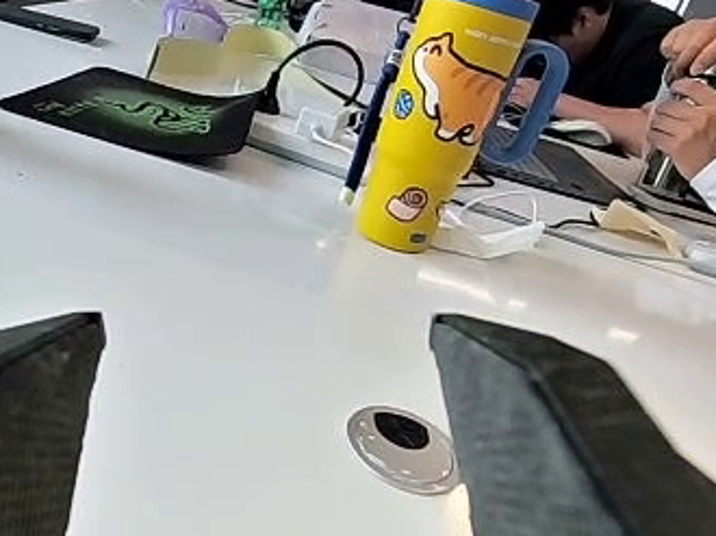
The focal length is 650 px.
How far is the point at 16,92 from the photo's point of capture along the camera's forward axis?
2.064 ft

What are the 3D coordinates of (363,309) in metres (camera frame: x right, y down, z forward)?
(0.003, 0.028, 0.444)

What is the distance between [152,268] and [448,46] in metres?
0.272

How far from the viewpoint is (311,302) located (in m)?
0.430

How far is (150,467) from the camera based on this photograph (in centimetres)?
25.4

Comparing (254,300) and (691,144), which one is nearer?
(254,300)

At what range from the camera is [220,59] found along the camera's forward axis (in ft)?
3.026

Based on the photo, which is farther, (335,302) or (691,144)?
(691,144)

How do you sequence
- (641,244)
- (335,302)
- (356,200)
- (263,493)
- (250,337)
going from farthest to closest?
(641,244)
(356,200)
(335,302)
(250,337)
(263,493)

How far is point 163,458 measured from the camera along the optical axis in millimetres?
262

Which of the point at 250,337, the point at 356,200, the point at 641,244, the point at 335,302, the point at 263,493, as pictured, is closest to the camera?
the point at 263,493

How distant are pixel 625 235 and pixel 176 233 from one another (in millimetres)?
577

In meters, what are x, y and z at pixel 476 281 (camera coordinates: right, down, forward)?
(0.094, 0.011, 0.555)

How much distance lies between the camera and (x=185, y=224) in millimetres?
477

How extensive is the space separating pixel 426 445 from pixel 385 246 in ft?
0.856

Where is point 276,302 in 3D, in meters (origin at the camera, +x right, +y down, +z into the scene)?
(-0.052, 0.022, 0.414)

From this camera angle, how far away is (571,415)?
0.069 metres

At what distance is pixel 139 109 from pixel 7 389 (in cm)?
69.8

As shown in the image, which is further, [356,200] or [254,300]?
[356,200]

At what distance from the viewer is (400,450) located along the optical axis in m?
0.317

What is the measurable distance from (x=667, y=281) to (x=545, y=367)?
2.334ft

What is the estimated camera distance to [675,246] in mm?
815

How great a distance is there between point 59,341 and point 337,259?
430 mm
